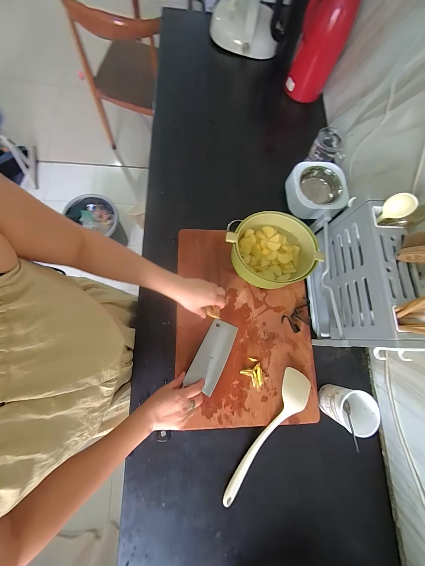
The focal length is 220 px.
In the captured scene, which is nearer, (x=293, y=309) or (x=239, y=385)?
(x=239, y=385)

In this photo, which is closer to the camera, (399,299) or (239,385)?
(399,299)

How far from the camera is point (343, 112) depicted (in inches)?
26.55

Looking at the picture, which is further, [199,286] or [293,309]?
[293,309]

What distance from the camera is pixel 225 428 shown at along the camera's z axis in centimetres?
49.6

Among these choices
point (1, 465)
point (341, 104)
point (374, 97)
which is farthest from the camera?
point (341, 104)

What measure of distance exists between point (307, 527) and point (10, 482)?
0.620 metres

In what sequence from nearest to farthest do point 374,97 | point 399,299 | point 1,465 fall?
point 1,465 → point 399,299 → point 374,97

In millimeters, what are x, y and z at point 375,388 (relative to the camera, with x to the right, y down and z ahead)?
(413, 269, 553)

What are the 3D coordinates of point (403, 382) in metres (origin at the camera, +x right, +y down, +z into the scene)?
(0.425, 0.222, 0.486)

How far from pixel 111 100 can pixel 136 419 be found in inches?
57.55

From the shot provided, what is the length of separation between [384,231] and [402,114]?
310mm

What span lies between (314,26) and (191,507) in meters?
1.294

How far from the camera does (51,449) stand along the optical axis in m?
0.231

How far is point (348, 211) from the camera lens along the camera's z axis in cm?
50.6

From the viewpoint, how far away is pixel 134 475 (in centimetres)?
47.5

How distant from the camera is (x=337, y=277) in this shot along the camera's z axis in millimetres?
541

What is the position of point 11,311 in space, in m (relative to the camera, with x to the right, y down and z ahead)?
(-0.178, 0.026, 0.193)

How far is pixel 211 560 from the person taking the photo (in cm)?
45.6

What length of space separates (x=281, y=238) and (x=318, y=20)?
64.9 cm

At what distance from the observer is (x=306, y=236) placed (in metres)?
0.521

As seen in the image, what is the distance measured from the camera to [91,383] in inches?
10.64

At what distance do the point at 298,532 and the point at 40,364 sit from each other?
2.162 ft
